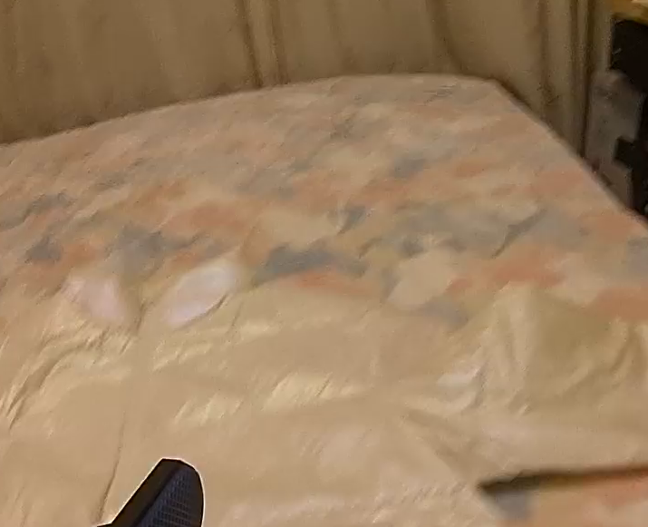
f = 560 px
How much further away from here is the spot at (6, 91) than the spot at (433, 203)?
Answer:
Approximately 80.0 cm.
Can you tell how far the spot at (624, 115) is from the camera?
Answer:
I'd estimate 149.2 cm.
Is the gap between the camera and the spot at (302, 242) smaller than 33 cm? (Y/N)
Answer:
N
